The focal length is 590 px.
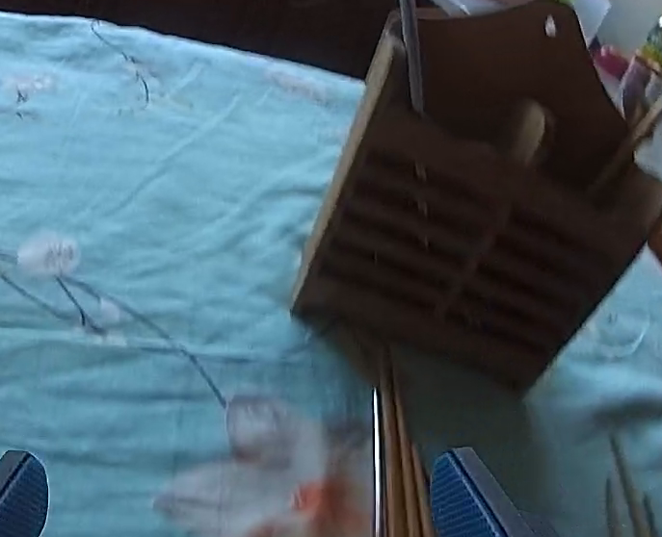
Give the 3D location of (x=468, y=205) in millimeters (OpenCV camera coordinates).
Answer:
(59, -27, 249)

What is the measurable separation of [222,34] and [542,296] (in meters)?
1.08

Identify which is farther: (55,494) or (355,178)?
(355,178)

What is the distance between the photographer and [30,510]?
9.4 cm

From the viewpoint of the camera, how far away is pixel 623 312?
43.3 centimetres

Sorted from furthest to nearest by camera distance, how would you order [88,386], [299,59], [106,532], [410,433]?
[299,59]
[410,433]
[88,386]
[106,532]

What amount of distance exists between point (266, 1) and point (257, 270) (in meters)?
1.01

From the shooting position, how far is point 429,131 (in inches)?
9.08

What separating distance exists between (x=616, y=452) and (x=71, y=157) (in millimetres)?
357

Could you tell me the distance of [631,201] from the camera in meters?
0.26

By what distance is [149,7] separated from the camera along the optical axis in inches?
43.15

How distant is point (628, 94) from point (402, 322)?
1017mm

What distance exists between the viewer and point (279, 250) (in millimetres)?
322

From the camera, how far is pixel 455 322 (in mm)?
286

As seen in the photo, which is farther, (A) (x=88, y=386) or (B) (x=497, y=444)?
(B) (x=497, y=444)

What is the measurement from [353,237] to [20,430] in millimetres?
159

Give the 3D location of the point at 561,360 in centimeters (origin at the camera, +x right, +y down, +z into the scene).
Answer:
(14.5, 5.5, 34.8)

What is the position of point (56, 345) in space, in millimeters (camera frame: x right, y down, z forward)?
(-109, 30, 217)

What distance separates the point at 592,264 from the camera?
259 millimetres

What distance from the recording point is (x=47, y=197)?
283 mm

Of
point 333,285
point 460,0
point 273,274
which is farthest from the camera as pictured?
point 460,0

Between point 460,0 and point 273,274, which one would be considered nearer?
point 273,274

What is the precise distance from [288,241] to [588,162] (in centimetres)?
16.8
